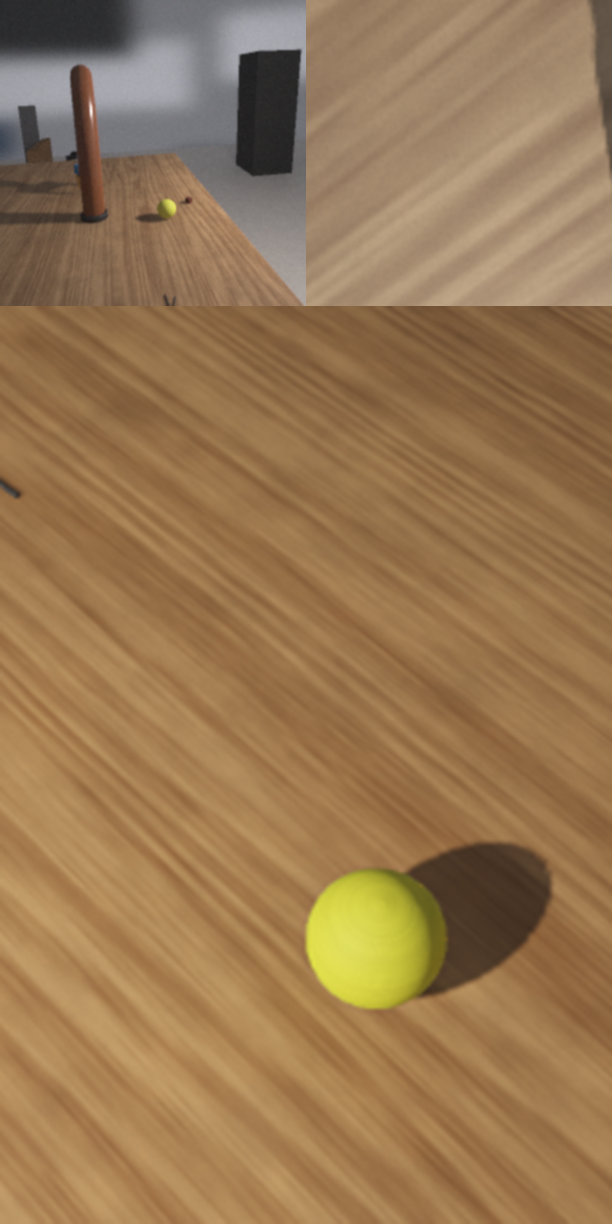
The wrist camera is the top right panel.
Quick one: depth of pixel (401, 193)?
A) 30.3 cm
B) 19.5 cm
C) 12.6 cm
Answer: C
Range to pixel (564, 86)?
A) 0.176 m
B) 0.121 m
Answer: B
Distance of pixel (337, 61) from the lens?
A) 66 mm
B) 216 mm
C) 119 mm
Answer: C
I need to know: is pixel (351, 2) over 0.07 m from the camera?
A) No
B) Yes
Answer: B
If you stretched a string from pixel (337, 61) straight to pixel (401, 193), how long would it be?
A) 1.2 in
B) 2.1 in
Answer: A
